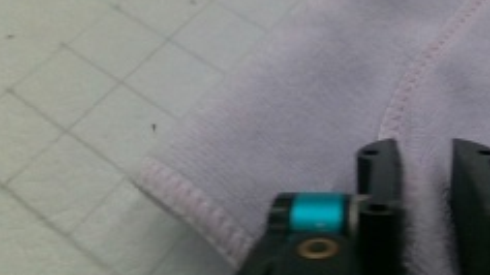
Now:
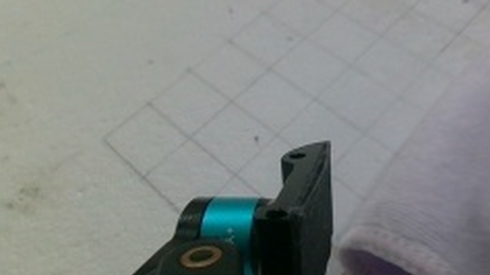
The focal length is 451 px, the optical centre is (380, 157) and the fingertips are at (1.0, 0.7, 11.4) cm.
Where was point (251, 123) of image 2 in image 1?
[146, 107]
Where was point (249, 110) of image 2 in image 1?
[143, 92]
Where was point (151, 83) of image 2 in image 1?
[12, 64]
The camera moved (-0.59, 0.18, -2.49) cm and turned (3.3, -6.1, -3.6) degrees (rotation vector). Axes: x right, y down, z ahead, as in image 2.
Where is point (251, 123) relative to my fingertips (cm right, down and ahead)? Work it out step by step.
Match in image 1: (146, 107)
Lens distortion: small
With the camera's turn undone = (146, 107) rotated by (-3.3, 6.1, 3.6) degrees = (208, 123)
Parallax in x = 208 - 251 = -43 px
Pixels from centre = 208 - 380 = -172 px
Depth = (focal length * move right - pixels from centre * move ahead) / parallax = (451 * (-0.59) - (-172) * (-2.49)) / (-43) = (-266.09 - 428.28) / (-43) = -694.37 / (-43) = 16.1 cm
Right of the camera = (x - centre x) * depth / focal length = (251 - 380) * 16.1 / 451 = -4.6 cm
Down from the camera = (y - centre y) * depth / focal length = (123 - 157) * 16.1 / 451 = -1.2 cm
Offset = (right, down, depth) - fingertips = (-4.6, -1.2, 16.1) - (1.0, 0.7, 11.4) = (-5.6, -1.9, 4.7) cm
Is that point where the fingertips would close? no
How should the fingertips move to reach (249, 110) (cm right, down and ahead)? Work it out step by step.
Match in image 1: (143, 92)
Lens distortion: small
With the camera's turn undone = (143, 92) rotated by (-3.3, 6.1, 3.6) degrees = (206, 108)
Parallax in x = 206 - 249 = -43 px
Pixels from centre = 206 - 380 = -174 px
Depth = (focal length * move right - pixels from centre * move ahead) / parallax = (451 * (-0.59) - (-174) * (-2.49)) / (-43) = (-266.09 - 433.26) / (-43) = -699.35 / (-43) = 16.3 cm
Right of the camera = (x - centre x) * depth / focal length = (249 - 380) * 16.3 / 451 = -4.7 cm
Down from the camera = (y - centre y) * depth / focal length = (110 - 157) * 16.3 / 451 = -1.7 cm
Offset = (right, down, depth) - fingertips = (-4.7, -1.7, 16.3) - (1.0, 0.7, 11.4) = (-5.7, -2.4, 4.9) cm
Is that point where the fingertips would close? no
